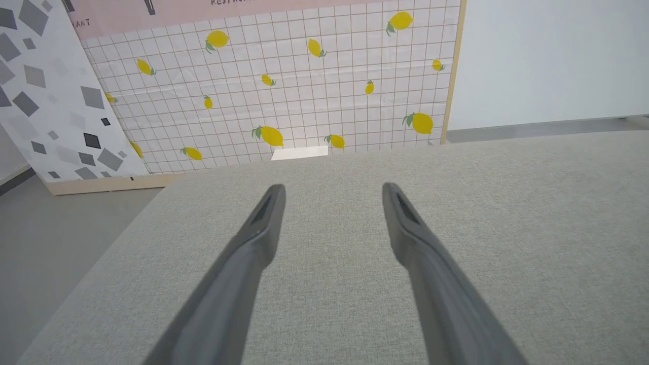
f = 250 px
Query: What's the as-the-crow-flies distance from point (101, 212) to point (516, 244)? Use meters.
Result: 1.385 m
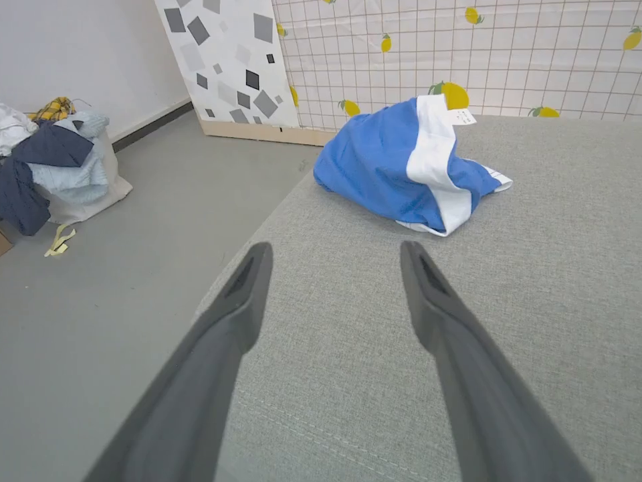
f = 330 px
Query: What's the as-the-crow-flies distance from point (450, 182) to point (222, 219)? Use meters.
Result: 0.898 m
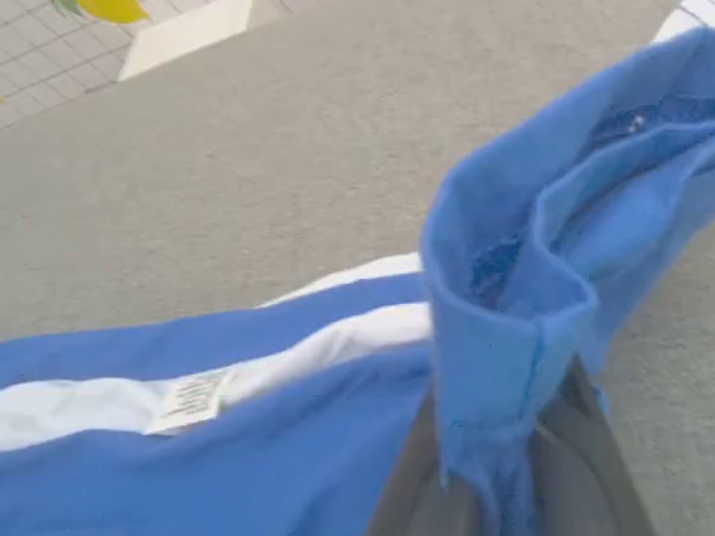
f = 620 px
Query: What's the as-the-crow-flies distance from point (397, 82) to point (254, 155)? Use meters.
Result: 0.078 m
